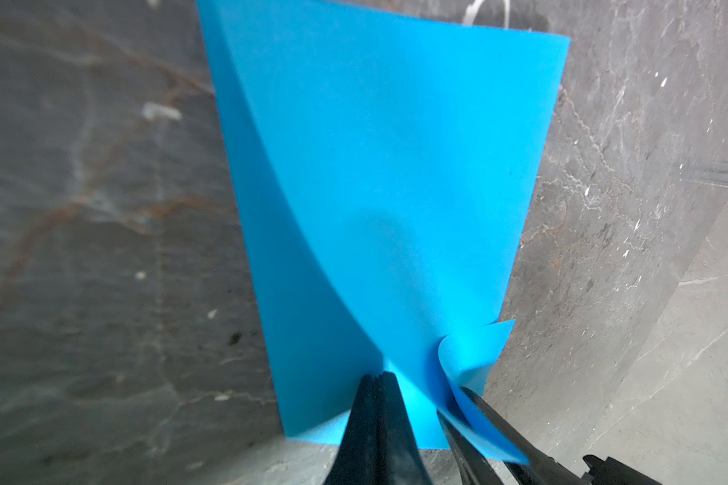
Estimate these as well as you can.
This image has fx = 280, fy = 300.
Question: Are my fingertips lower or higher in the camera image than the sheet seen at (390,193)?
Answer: lower

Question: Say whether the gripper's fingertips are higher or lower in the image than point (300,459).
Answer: higher

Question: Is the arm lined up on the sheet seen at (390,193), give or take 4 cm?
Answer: no

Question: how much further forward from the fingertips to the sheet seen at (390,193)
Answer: 0.3 in

